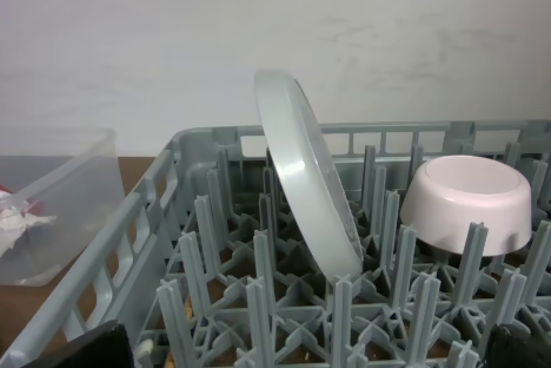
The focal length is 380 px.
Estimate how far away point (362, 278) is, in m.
0.340
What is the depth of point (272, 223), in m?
0.383
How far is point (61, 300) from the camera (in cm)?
21.3
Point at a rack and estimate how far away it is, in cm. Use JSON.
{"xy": [171, 178], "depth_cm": 39.6}
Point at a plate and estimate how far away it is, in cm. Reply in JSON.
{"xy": [306, 168], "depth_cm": 23.1}
